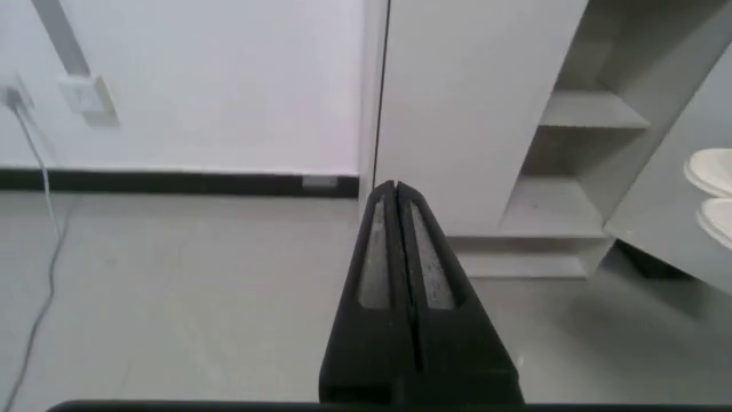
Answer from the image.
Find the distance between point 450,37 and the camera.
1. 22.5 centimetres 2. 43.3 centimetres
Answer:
2. 43.3 centimetres
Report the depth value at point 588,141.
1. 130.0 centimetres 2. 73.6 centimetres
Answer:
2. 73.6 centimetres
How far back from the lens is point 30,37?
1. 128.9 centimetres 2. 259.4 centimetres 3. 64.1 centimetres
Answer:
3. 64.1 centimetres
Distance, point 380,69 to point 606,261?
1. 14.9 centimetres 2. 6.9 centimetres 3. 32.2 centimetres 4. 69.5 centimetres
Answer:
4. 69.5 centimetres
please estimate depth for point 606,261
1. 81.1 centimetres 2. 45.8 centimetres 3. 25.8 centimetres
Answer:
1. 81.1 centimetres
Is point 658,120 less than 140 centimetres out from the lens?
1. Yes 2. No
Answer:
1. Yes
